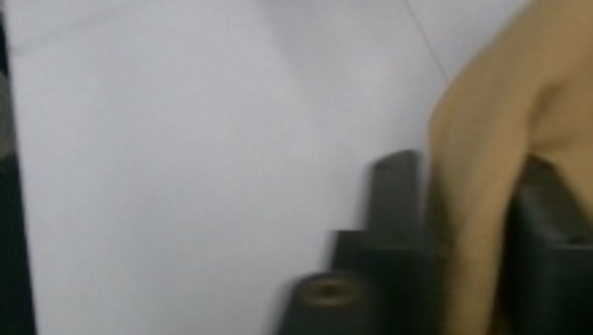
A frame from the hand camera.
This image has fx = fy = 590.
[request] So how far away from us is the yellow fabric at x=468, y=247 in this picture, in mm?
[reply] I'd say 84 millimetres.
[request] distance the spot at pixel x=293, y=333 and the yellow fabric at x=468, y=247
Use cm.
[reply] roughly 3.4 centimetres
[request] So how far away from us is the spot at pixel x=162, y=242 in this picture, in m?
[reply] About 0.146 metres.
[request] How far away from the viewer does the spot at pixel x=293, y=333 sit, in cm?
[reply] It's about 6.2 centimetres away.
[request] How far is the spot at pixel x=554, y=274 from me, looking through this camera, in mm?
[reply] I'd estimate 68 millimetres.
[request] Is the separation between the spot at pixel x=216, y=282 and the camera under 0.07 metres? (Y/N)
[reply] N.
